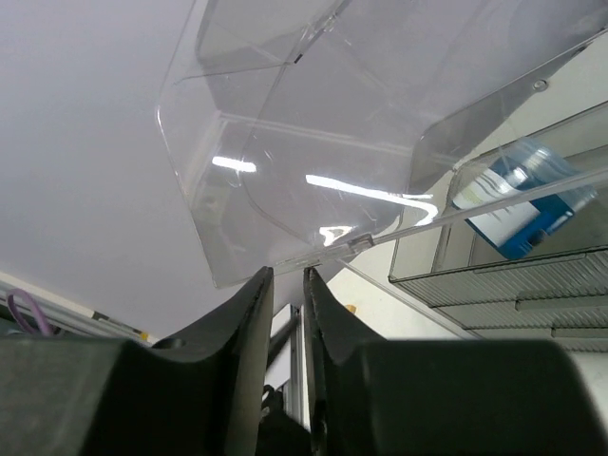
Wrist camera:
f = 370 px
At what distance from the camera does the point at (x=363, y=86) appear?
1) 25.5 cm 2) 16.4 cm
1
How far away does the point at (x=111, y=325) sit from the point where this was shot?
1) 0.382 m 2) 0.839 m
2
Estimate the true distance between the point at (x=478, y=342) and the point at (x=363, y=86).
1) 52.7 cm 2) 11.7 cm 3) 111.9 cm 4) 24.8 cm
4
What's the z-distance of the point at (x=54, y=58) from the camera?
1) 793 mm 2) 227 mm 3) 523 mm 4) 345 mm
3
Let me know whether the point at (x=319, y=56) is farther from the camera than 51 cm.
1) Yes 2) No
2
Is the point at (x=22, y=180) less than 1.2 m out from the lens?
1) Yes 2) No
1
